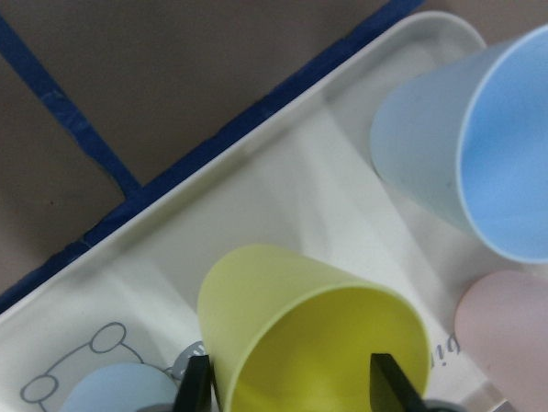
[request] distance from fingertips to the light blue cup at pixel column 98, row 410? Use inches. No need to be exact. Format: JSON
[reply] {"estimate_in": 3}
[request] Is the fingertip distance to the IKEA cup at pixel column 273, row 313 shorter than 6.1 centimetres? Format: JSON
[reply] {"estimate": true}
